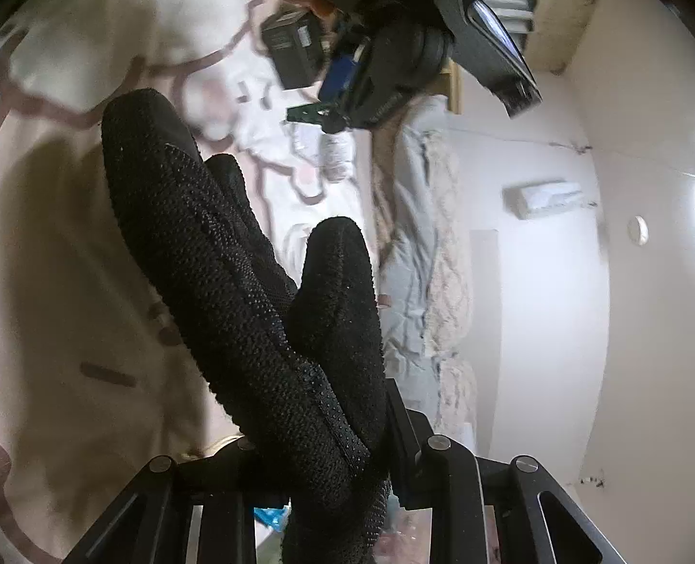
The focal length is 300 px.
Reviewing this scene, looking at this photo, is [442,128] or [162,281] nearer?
[162,281]

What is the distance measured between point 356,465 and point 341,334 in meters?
0.036

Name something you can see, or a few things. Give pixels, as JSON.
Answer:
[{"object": "black glove", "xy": [255, 288]}]

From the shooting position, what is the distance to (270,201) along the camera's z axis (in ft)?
0.933

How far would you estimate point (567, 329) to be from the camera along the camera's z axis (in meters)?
1.066

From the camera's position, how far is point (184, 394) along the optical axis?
0.156 m

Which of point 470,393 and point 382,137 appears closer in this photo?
point 382,137

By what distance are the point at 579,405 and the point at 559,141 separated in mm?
1269

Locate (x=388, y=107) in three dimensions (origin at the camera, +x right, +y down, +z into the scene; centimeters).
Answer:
(1.9, -8.1, 12.0)

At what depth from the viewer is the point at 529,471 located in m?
0.056

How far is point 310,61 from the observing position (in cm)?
29.7

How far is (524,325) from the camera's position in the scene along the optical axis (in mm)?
1132

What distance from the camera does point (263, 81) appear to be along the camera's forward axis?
27.6 centimetres

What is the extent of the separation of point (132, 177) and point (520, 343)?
139.0cm

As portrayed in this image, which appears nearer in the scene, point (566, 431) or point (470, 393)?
point (470, 393)

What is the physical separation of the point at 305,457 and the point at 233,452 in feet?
0.093

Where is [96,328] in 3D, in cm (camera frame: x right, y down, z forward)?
(-12.0, 1.8, 10.4)

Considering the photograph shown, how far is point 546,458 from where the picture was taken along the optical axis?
109.5cm
